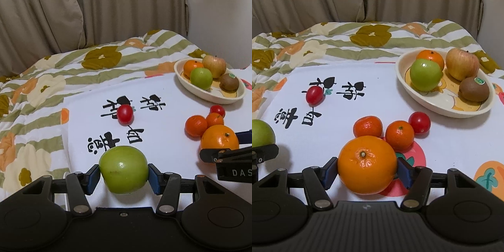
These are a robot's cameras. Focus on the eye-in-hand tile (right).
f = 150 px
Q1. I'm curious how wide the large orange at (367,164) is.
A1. Around 0.051 m across.

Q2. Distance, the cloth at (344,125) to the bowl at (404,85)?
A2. Approximately 0.109 m.

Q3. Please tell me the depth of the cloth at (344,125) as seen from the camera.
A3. 0.225 m, roughly.

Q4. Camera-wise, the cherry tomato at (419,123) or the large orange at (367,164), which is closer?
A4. That's the large orange.

